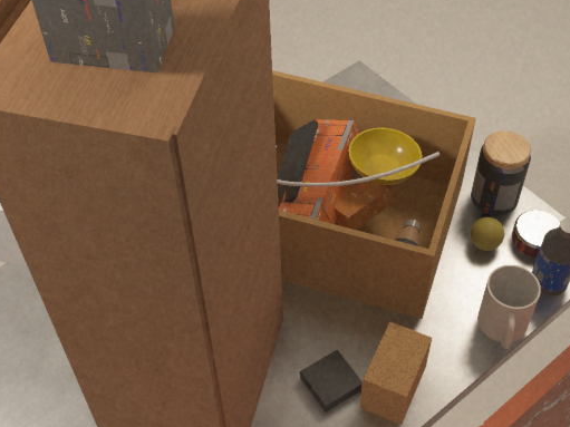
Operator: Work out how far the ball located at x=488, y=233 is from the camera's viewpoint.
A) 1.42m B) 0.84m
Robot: A
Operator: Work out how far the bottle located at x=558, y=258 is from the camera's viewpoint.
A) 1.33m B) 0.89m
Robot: A
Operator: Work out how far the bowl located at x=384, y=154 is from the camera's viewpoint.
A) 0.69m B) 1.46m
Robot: B
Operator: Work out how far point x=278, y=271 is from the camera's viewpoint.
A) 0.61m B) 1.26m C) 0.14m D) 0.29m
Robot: B
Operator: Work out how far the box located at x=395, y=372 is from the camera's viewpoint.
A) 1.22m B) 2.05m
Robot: A
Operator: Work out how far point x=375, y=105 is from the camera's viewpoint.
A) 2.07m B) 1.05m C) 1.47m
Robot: C
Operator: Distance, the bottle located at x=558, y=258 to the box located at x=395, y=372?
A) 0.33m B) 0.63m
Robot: A
